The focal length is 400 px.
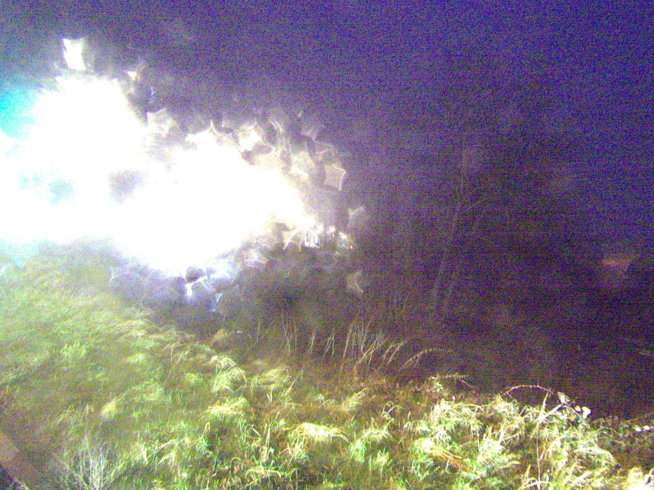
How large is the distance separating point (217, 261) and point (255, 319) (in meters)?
11.2

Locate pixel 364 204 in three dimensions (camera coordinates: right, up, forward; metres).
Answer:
(7.44, 7.68, 79.46)

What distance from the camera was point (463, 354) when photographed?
2082 centimetres

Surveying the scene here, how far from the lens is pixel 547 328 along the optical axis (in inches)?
1603

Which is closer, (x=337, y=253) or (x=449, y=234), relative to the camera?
(x=449, y=234)

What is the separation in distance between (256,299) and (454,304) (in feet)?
45.9

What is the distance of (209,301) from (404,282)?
12309mm

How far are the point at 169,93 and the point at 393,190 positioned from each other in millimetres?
77317

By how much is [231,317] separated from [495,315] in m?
16.7

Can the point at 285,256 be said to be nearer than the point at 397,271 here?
No

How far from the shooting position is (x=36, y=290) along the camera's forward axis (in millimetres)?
7157

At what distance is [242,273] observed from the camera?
115ft

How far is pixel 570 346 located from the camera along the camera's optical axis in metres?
27.6

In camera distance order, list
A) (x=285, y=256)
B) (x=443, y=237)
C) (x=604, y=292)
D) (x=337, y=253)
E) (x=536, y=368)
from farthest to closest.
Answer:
(x=604, y=292), (x=337, y=253), (x=285, y=256), (x=443, y=237), (x=536, y=368)

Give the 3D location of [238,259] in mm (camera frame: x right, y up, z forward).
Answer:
(-6629, -1046, 30441)

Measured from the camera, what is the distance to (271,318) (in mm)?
24470

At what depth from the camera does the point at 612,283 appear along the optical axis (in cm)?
6872

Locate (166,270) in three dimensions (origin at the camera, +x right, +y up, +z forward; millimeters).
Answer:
(-8508, -1288, 21645)

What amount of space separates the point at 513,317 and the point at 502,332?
7.87 feet

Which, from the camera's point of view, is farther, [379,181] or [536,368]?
[379,181]

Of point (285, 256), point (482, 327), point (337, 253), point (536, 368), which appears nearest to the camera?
point (536, 368)

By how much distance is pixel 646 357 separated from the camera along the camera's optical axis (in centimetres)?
2433

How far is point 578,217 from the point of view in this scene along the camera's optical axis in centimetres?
2121
